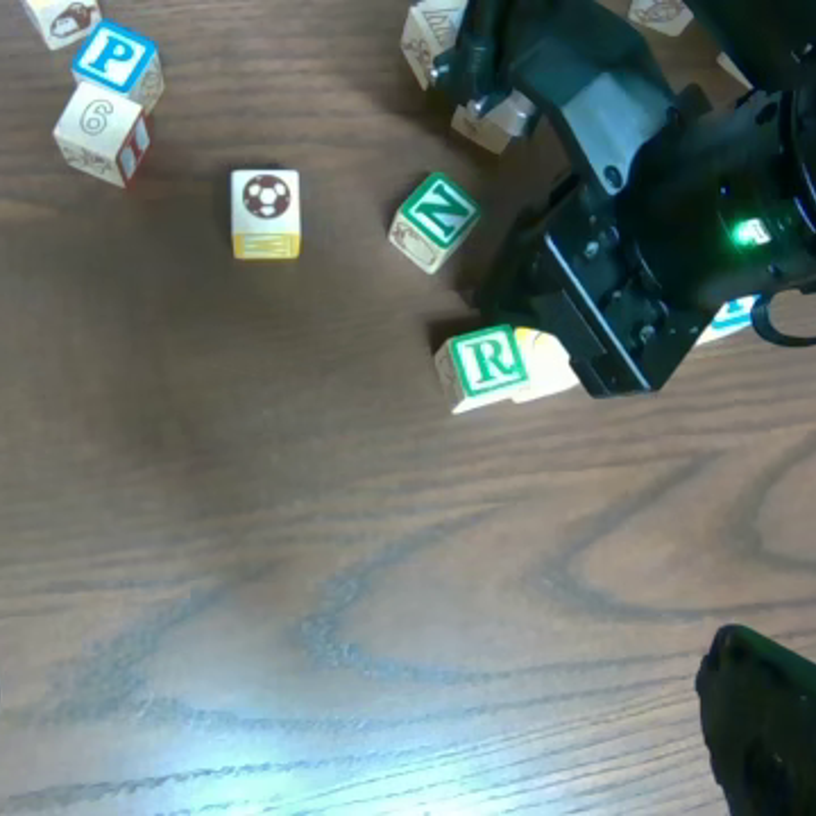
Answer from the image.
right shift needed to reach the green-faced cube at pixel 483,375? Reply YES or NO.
YES

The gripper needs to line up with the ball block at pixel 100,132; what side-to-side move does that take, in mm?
left 106 mm

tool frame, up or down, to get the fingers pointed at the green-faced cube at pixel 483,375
down

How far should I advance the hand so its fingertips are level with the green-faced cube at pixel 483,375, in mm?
223 mm

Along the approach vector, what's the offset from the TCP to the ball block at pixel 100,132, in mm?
272 mm

